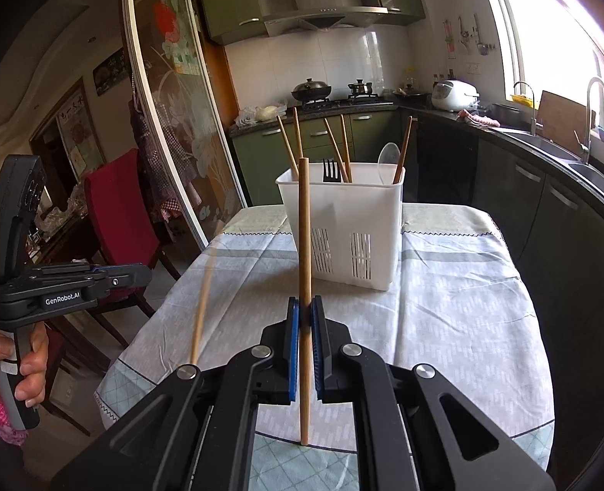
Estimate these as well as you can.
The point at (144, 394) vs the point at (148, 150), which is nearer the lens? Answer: The point at (144, 394).
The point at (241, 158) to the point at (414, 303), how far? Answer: ~168.5 centimeters.
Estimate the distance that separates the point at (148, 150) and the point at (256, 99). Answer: ~130.5 centimeters.
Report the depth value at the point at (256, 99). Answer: ~185.2 centimeters.
